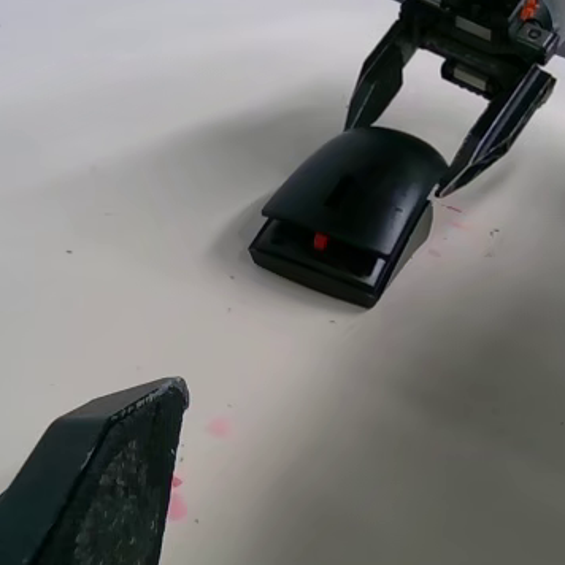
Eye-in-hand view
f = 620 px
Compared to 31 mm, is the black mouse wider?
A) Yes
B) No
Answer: A) Yes
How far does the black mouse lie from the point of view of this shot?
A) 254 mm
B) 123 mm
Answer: A) 254 mm
